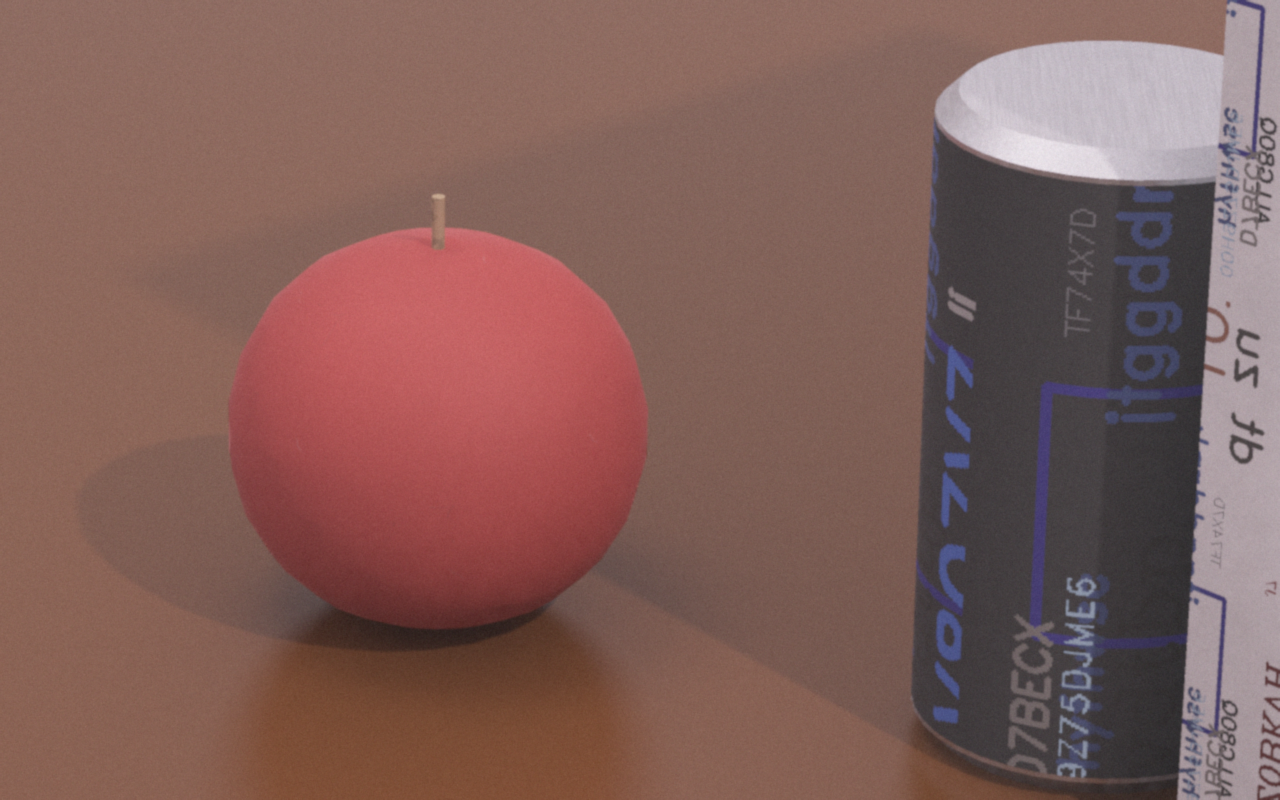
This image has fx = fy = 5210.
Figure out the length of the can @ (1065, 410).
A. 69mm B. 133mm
B

